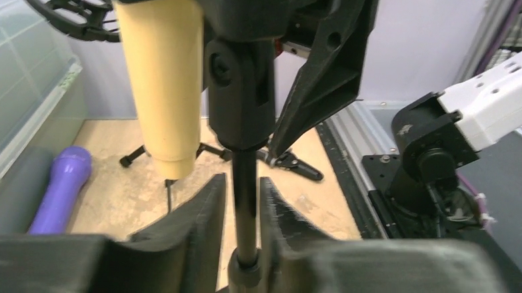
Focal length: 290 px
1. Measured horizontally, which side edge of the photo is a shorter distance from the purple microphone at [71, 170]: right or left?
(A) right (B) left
(B)
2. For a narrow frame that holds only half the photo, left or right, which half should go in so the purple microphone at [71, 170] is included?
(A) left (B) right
(A)
